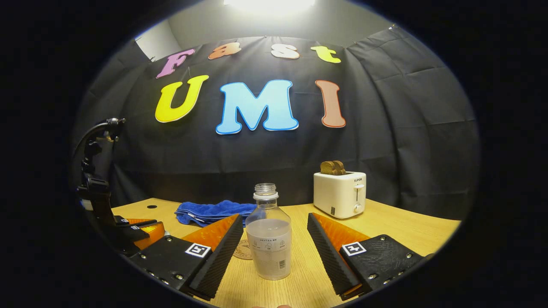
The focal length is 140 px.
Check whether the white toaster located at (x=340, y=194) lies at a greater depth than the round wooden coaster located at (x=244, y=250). yes
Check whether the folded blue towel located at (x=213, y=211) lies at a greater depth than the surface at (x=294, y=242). yes
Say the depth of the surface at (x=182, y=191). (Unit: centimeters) about 50.0 centimeters
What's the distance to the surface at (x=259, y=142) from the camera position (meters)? about 0.526 meters
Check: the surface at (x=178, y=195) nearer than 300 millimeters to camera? no
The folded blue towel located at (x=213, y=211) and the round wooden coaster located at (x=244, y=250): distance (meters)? about 0.209 meters
